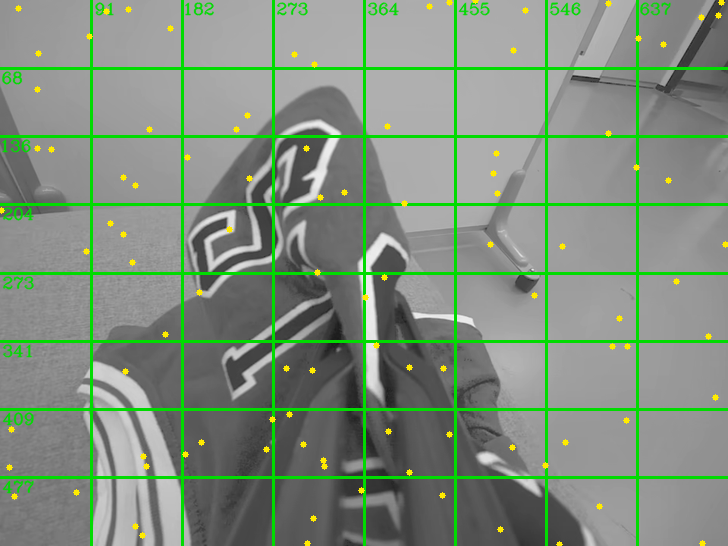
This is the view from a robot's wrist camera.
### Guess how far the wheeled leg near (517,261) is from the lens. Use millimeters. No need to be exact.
About 1011 millimetres.

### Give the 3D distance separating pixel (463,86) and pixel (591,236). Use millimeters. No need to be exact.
About 829 millimetres.

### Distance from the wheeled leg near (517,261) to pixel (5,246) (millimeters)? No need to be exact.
About 1007 millimetres.

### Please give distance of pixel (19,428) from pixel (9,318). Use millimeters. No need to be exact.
About 91 millimetres.

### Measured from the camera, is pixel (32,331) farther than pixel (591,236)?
No.

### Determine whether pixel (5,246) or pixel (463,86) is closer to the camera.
Pixel (5,246).

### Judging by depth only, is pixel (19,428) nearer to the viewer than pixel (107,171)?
Yes.

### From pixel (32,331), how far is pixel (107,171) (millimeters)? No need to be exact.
About 454 millimetres.

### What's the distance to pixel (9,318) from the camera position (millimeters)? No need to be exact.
About 244 millimetres.

